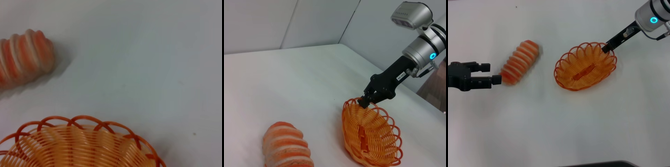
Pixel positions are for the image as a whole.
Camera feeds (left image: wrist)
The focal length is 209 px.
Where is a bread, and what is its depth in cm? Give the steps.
Pixel: (24, 56)
Endpoints: (15, 34), (31, 81)
Apparent span = sqrt((31 - 15)^2 + (81 - 34)^2) = 50 px
True span: about 6.1 cm
Depth = focal length * true span / apparent span = 209 * 6.1 / 50 = 25.5 cm
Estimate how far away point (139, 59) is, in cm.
26.0
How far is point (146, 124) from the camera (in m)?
0.23
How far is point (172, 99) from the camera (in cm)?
23.3
